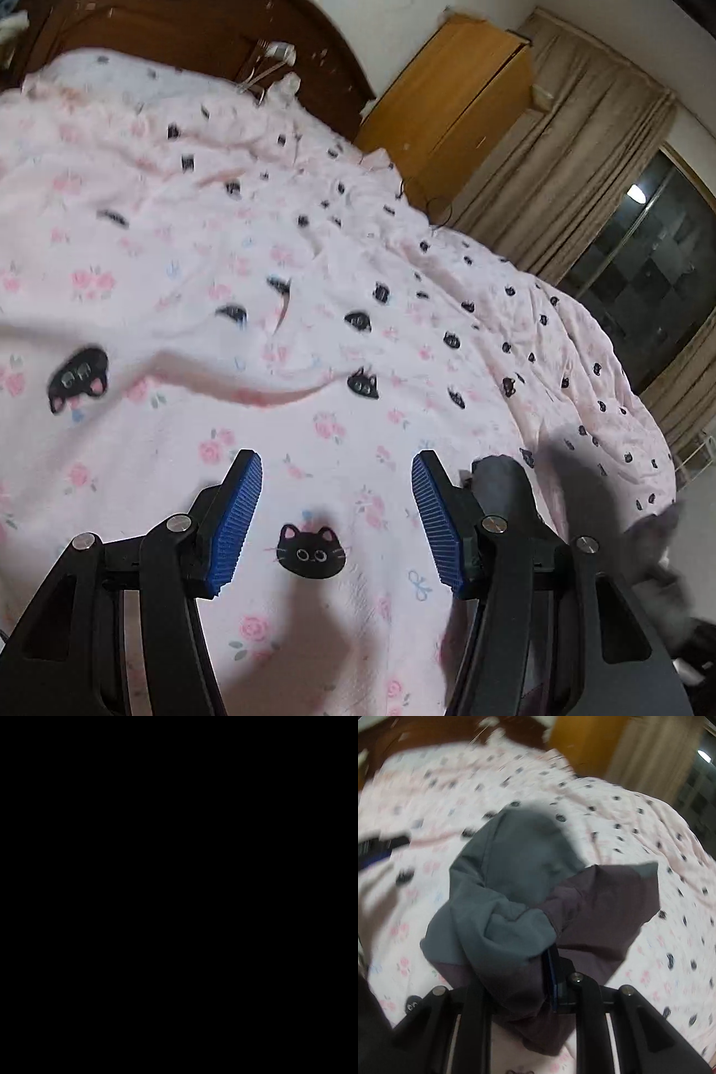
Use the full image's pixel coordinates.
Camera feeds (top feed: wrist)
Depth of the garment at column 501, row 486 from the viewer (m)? 0.215 m.
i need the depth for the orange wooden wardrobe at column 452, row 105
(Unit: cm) 120.4 cm.
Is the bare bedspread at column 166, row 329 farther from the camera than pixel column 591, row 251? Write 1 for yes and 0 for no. 0
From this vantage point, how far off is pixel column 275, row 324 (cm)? 24.0 cm.
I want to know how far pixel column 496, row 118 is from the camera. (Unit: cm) 140.7 cm.
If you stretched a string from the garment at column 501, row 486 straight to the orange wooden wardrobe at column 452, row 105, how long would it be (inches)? 64.7 in.
